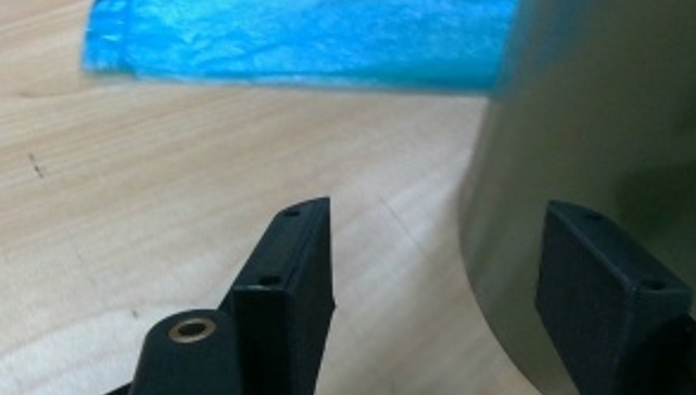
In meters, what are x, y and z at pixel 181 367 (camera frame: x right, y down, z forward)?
(-0.021, 0.021, 0.065)

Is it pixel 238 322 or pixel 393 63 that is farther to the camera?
pixel 393 63

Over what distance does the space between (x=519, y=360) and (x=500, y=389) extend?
0.43 inches

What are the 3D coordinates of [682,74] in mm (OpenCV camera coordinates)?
(58, -21, 85)

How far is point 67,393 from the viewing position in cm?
14.8

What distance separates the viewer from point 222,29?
23.6 centimetres

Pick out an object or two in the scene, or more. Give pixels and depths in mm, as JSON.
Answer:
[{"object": "bag", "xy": [302, 32], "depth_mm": 239}]

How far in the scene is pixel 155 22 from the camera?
235mm

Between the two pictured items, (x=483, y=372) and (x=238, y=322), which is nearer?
(x=238, y=322)

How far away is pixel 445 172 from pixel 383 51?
69 mm

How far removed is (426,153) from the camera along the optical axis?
208mm

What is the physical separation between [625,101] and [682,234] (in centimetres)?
2.7

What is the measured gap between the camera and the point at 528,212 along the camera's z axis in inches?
4.94

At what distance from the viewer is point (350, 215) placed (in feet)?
0.618

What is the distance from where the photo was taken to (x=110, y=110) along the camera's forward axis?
207 millimetres

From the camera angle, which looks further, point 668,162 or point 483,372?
point 483,372

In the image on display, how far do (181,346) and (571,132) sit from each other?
7.8 centimetres

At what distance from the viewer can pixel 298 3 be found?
24.9 centimetres
